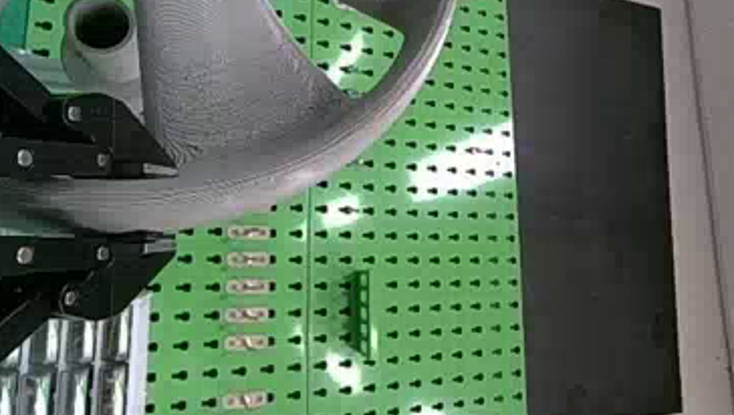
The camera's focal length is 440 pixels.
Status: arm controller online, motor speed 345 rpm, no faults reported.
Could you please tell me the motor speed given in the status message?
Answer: The motor speed is 345 rpm.
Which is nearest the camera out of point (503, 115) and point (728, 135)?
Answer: point (503, 115)
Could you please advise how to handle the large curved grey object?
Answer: Please grip it firmly by its rim and move it slowly so that it doesn't bump anything nearby.
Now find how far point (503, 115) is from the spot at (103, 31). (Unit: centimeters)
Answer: 94.3 cm
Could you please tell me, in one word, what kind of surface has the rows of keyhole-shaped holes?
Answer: Pegboard
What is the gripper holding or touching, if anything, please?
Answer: A grey curved rim
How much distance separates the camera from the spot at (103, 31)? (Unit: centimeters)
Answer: 26.5 cm
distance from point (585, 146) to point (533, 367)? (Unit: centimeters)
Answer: 62.3 cm
